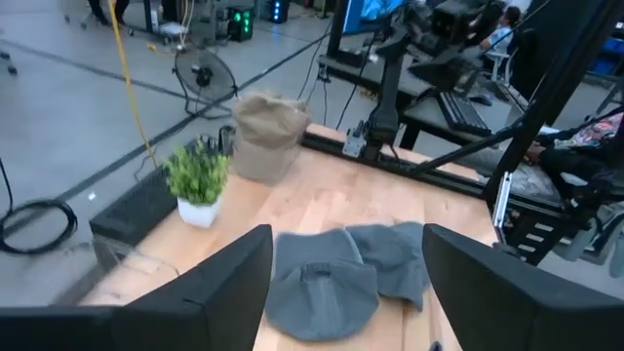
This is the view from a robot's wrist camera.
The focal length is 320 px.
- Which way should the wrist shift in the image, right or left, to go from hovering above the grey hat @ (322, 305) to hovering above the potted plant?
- Left
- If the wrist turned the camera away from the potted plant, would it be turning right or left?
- Right
